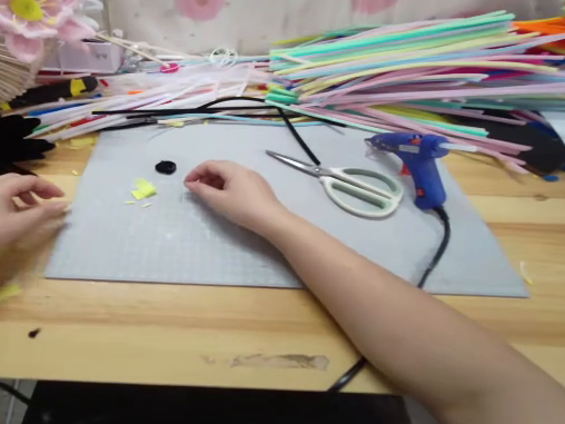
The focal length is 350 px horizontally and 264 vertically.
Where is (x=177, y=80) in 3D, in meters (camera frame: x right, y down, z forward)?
(-0.161, -0.269, 0.493)

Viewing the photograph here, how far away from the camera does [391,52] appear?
1.565ft

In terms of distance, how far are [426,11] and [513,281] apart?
19.82 inches

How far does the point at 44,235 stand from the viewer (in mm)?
319

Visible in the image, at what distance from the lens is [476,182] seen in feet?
1.667

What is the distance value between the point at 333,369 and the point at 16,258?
305 mm

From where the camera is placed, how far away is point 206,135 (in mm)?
453

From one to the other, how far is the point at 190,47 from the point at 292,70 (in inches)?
7.75

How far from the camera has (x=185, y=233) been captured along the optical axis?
1.166 feet

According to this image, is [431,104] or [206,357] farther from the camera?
[431,104]

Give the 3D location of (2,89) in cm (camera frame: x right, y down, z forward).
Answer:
(-36.9, -21.5, 37.4)

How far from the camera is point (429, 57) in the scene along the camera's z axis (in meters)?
0.472

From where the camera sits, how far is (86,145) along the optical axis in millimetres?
399

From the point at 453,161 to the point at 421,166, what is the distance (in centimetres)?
13.0

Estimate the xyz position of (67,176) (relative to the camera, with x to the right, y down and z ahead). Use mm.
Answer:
(-250, -54, 365)

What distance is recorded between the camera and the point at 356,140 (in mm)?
504

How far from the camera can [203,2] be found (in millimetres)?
467

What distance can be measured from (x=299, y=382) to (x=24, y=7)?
492 mm

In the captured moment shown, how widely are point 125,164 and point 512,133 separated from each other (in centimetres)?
51.5
